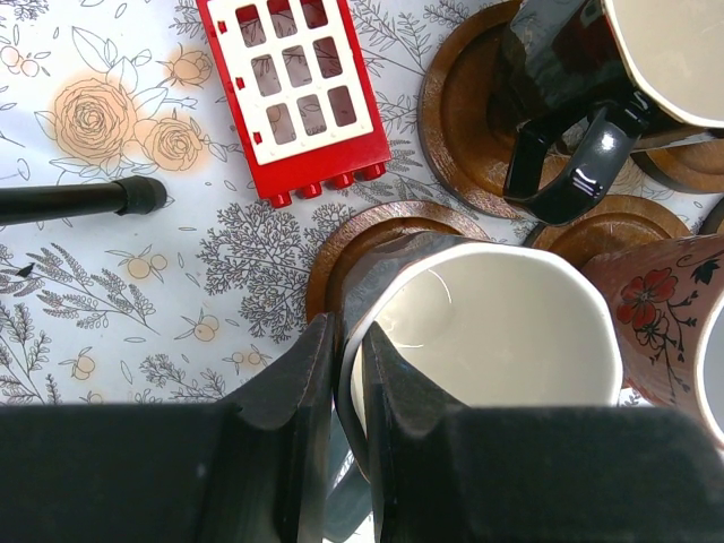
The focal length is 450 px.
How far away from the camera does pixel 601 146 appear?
0.132 meters

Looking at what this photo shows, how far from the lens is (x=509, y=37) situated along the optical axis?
0.192 meters

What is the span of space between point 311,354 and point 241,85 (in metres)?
0.139

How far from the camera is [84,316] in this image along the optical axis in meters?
0.233

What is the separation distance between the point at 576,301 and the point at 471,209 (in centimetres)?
11.7

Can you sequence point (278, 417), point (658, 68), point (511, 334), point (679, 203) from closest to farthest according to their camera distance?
point (278, 417) < point (658, 68) < point (511, 334) < point (679, 203)

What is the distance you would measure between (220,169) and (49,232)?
0.094m

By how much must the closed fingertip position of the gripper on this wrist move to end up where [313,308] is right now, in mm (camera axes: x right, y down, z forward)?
(-19, -1, 84)

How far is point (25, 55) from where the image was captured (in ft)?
0.710

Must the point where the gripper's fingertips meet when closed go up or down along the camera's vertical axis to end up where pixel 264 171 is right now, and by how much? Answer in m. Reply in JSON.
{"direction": "up", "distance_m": 0.065}

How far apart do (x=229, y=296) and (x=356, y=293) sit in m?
0.110

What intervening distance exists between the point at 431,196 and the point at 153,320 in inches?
6.40

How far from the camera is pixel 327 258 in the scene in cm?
23.1

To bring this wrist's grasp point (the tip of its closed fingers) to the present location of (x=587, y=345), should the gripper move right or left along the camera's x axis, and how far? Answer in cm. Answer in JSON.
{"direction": "right", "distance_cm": 7.2}

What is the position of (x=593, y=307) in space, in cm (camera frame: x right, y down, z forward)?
(6.8, 0.9, 12.5)

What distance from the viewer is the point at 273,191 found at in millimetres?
202

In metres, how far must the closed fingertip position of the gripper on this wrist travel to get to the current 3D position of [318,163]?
0.087

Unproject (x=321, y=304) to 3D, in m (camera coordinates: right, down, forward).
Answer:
(-0.016, 0.015, 0.233)

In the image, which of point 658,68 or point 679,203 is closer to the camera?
point 658,68

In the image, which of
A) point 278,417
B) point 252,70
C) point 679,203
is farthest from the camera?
point 679,203

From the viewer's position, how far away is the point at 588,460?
0.102 ft

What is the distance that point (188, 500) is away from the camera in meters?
0.030

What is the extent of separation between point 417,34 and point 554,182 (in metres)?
0.135

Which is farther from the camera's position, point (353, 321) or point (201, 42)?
point (201, 42)

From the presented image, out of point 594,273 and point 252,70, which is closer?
point 252,70

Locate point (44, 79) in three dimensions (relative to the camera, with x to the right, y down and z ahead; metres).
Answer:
(-0.154, -0.097, 0.218)

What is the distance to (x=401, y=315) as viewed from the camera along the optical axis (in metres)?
0.218
